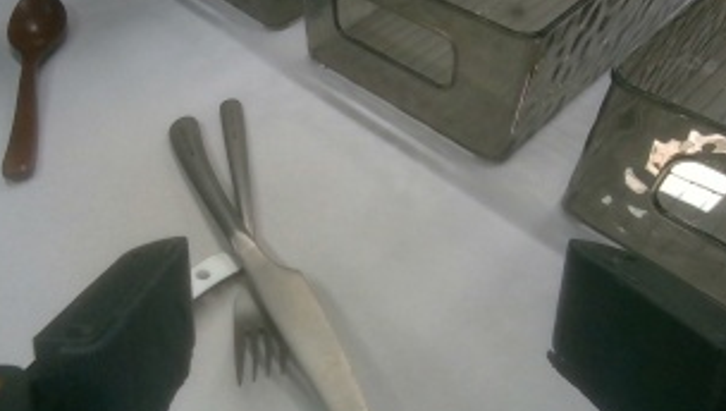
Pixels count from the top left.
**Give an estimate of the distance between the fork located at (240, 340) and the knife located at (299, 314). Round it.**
Roughly 3 cm.

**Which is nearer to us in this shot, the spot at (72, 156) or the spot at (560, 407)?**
The spot at (560, 407).

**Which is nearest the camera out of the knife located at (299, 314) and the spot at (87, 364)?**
The spot at (87, 364).

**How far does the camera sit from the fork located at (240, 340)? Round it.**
Roughly 21 cm.

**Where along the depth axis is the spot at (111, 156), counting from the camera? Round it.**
Roughly 29 cm.

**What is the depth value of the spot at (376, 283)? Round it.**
Roughly 23 cm.

